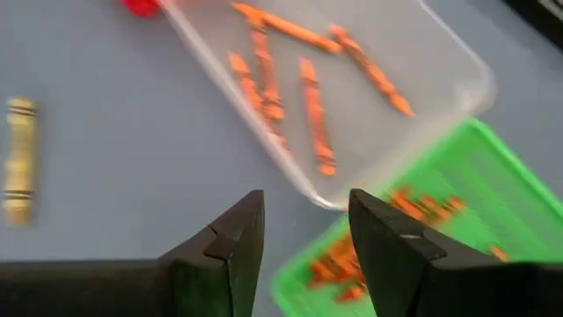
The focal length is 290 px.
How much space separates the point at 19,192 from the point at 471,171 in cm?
30.4

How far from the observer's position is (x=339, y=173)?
0.21m

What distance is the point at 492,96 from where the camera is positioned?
23.1 centimetres

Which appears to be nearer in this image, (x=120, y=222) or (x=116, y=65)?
(x=120, y=222)

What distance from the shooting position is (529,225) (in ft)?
0.57

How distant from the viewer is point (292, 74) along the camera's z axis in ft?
0.75

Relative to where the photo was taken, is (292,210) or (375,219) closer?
(375,219)

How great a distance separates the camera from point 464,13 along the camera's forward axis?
24.8 cm

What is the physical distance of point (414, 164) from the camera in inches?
6.44

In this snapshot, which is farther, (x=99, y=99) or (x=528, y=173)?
(x=99, y=99)

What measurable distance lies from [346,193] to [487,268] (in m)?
0.16

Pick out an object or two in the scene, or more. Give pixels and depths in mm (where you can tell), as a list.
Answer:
- clear bin (352, 97)
- green bin (471, 192): 195 mm

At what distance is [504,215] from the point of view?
184mm

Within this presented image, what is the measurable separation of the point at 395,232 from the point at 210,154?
16.2cm

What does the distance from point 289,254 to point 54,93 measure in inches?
8.43

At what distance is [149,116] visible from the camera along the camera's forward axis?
21.5 centimetres

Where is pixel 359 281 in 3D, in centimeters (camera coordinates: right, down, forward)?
(5.2, 8.2, 19.1)

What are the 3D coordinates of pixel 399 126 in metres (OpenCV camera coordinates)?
(0.092, -0.025, 0.222)
